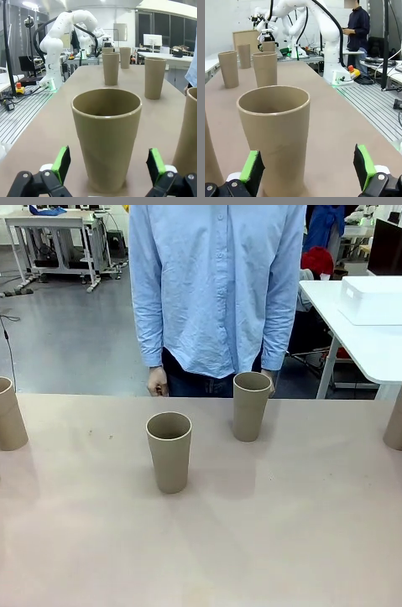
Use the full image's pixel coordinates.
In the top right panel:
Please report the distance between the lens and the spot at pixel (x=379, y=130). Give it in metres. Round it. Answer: About 0.64 m from the camera.
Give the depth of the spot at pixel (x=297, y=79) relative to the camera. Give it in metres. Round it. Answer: Close to 0.79 m.
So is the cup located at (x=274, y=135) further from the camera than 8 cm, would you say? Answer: Yes.
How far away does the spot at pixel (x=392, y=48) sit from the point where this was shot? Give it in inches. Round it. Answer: 129 in.
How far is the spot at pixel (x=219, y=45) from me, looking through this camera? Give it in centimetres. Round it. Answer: It's roughly 331 cm from the lens.
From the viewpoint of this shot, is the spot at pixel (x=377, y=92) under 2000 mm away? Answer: Yes.
